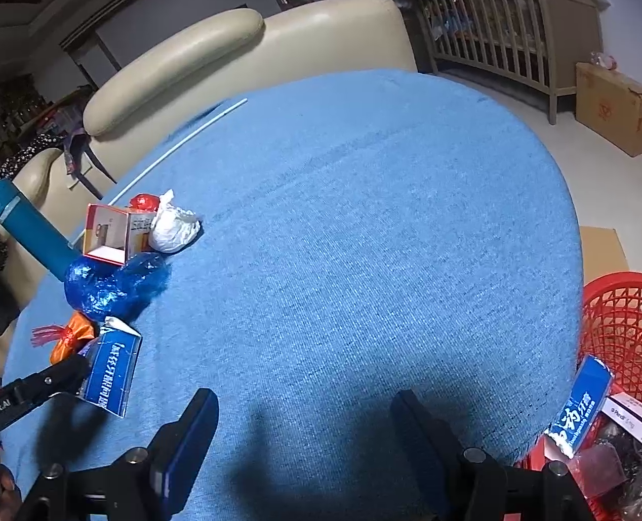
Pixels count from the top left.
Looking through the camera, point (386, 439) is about 120 mm away.
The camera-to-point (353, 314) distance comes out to 172 mm.
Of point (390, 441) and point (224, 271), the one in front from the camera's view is point (390, 441).
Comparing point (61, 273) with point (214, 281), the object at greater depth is point (61, 273).
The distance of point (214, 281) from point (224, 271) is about 11 mm.
